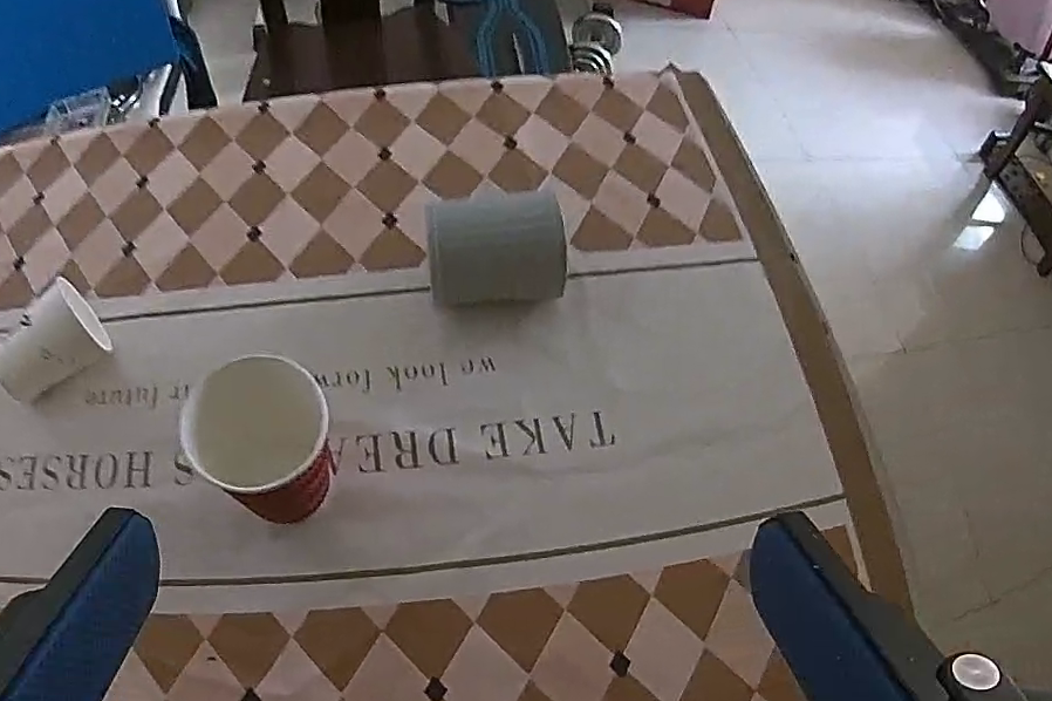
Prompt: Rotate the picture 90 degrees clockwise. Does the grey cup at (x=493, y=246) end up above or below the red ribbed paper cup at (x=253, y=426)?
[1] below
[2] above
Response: 1

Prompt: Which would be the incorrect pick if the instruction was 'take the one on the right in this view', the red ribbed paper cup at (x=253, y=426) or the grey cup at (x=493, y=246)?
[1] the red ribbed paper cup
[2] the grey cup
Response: 1

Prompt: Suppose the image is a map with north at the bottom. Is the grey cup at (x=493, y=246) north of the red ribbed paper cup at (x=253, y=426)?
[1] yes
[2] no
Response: 2

